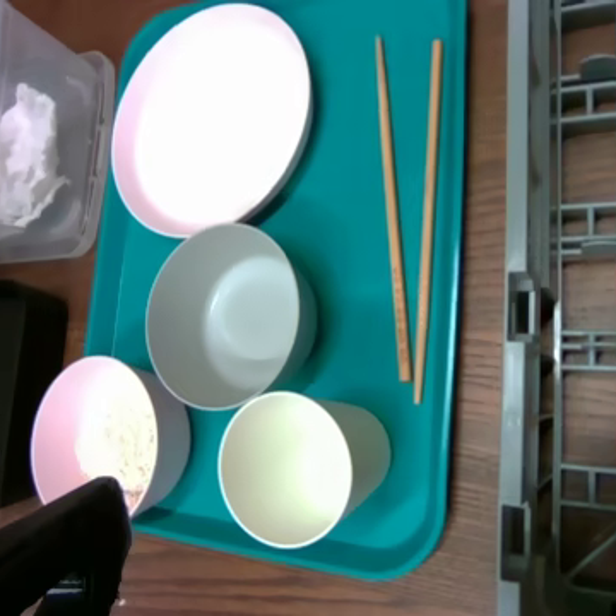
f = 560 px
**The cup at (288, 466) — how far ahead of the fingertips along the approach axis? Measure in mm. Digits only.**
156

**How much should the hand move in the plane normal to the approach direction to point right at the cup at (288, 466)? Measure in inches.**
left 2.1, then down 4.9

